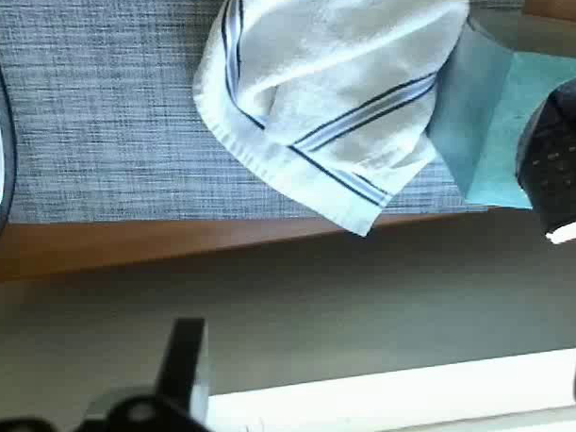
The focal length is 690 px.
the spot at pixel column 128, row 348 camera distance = 670 millimetres
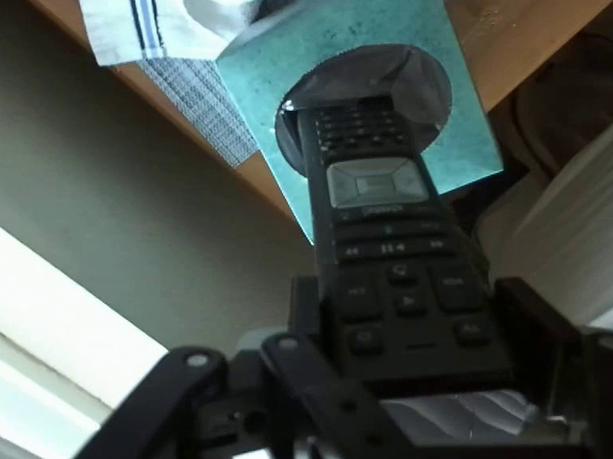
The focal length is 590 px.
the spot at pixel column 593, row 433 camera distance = 88 millimetres
